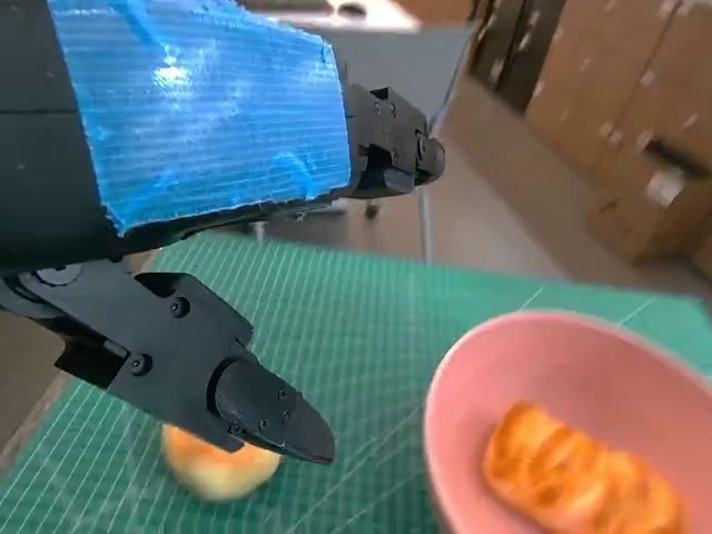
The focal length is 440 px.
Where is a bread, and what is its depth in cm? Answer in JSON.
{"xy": [218, 475], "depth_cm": 25.9}
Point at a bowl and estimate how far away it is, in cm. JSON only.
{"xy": [594, 375], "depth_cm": 29.9}
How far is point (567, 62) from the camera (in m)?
2.18
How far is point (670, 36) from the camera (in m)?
1.68
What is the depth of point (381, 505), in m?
0.29
